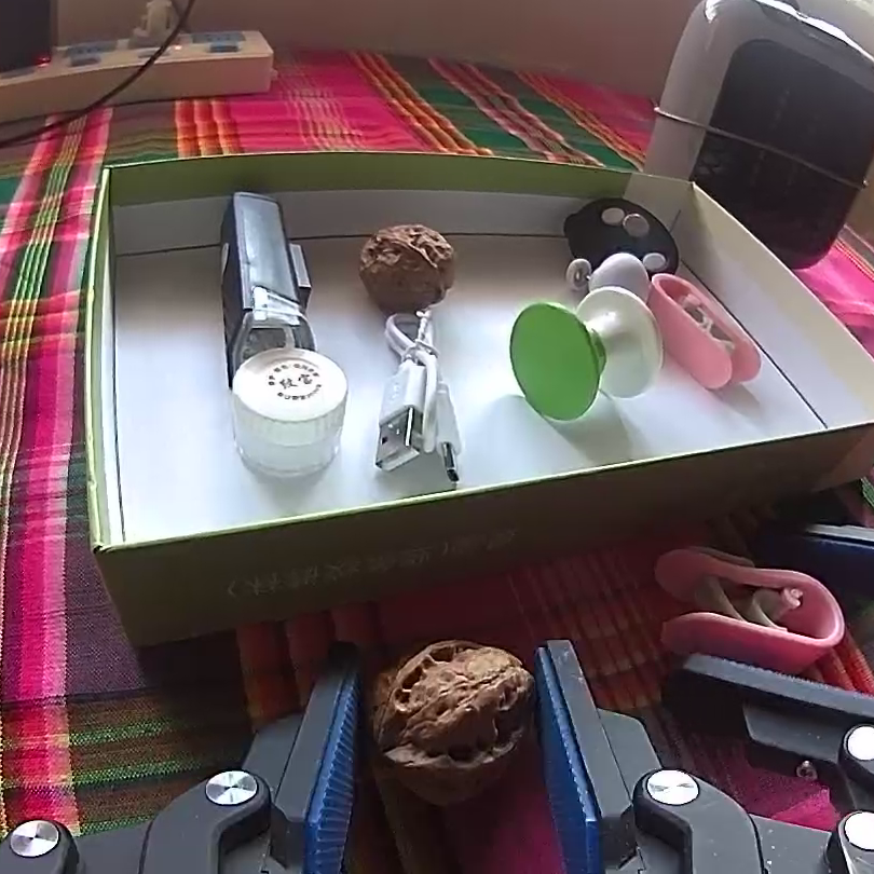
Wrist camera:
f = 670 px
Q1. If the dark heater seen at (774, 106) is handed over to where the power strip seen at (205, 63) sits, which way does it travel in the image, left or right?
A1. Left.

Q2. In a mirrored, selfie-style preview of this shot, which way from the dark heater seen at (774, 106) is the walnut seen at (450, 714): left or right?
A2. Right.

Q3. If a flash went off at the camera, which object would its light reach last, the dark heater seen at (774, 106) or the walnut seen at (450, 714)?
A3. The dark heater.

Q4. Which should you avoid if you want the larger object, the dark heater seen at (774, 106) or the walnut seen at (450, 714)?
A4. The walnut.

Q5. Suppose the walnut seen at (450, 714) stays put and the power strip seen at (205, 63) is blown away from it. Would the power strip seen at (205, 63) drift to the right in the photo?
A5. No.

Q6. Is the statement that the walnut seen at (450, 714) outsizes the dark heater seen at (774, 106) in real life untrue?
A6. Yes.

